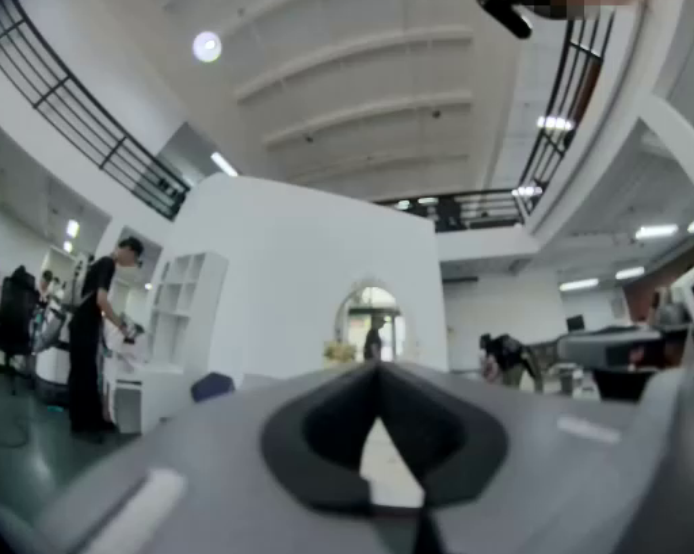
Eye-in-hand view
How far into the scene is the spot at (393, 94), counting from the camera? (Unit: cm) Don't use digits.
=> three hundred forty-four centimetres
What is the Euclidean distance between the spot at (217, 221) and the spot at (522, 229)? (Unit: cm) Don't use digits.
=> four hundred thirty-eight centimetres
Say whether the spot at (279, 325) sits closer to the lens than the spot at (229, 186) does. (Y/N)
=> Y
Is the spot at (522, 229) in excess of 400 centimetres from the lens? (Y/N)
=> N
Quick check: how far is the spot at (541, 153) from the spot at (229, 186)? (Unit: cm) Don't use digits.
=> four hundred sixty-five centimetres
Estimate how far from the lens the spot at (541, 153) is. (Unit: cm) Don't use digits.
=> one hundred eighty-eight centimetres
